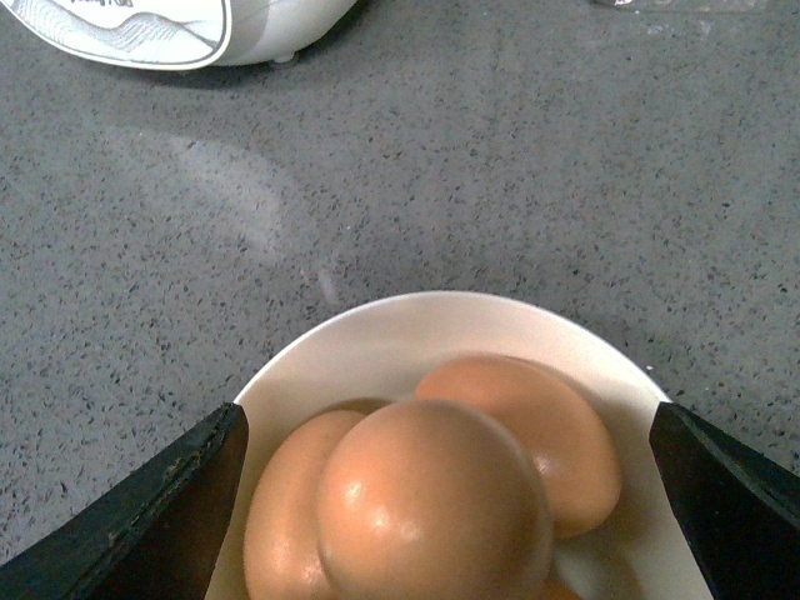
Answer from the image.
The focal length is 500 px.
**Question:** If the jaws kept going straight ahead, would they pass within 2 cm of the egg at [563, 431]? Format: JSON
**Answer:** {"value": false}

